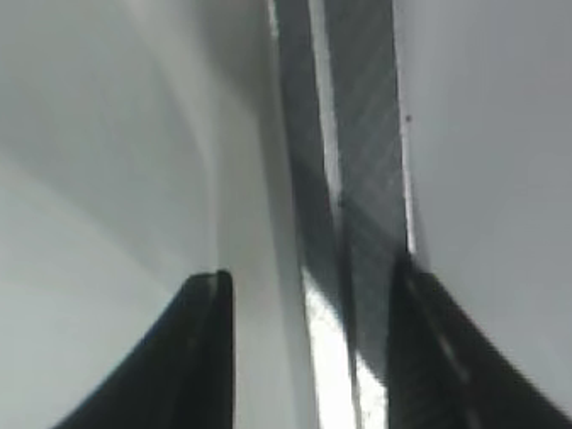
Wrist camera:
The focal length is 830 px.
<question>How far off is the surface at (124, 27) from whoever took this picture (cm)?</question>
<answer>11.2</answer>
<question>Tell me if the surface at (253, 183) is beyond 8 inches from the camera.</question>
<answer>no</answer>
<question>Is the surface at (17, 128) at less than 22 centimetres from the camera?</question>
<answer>yes</answer>
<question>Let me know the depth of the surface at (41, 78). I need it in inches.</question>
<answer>4.5</answer>
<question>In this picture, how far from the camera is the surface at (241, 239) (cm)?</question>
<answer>13.1</answer>
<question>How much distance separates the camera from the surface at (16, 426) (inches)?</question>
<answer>5.6</answer>
